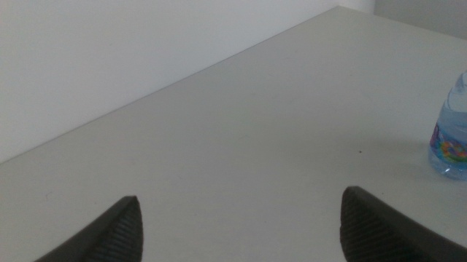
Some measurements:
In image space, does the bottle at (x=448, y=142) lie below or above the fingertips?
The bottle at (x=448, y=142) appears above the fingertips in the image.
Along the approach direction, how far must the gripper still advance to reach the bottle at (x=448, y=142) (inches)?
That'd be 8.5 inches.
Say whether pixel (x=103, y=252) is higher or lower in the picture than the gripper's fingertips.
Pixel (x=103, y=252) is lower in the picture.
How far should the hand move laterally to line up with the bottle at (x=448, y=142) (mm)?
Around 221 millimetres to the right.
